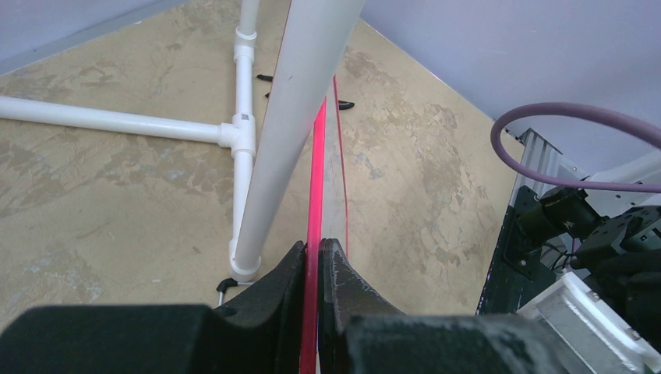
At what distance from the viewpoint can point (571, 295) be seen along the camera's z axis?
156 millimetres

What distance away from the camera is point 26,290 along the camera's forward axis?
32.7 cm

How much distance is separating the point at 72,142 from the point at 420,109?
585 millimetres

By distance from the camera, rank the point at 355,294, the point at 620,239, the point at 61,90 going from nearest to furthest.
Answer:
the point at 355,294 < the point at 620,239 < the point at 61,90

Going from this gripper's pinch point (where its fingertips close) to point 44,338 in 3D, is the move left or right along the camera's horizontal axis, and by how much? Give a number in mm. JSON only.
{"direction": "left", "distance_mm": 20}

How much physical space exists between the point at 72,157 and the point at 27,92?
0.113 meters

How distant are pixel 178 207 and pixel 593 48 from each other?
777 millimetres

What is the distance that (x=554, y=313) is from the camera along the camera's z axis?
0.158m

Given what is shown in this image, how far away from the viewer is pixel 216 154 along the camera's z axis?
0.472 meters

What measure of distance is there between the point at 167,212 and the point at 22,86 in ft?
0.818

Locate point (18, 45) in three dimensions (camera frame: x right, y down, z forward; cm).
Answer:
(-42.3, -19.2, 44.3)

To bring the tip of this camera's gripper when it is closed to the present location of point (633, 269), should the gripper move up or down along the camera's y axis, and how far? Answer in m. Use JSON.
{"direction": "down", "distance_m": 0.033}

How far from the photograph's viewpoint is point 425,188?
1.934 feet

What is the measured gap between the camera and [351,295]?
0.085m

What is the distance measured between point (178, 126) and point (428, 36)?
0.608 meters

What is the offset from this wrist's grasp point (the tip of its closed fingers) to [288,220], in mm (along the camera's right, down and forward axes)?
(-58, 19, 317)

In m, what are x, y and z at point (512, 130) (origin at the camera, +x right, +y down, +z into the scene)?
(0.435, -0.146, 0.819)

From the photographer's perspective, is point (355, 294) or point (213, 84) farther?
point (213, 84)

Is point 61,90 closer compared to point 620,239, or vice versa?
point 620,239

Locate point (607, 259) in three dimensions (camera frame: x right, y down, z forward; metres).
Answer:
(0.219, 0.056, 0.267)

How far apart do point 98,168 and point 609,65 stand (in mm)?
875

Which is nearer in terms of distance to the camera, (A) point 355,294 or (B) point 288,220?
(A) point 355,294

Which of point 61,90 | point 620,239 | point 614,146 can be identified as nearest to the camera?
point 620,239

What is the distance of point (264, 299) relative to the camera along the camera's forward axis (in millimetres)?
81

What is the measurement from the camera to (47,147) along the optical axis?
395 millimetres

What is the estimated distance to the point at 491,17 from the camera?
685mm

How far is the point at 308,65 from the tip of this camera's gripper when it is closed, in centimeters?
8.1
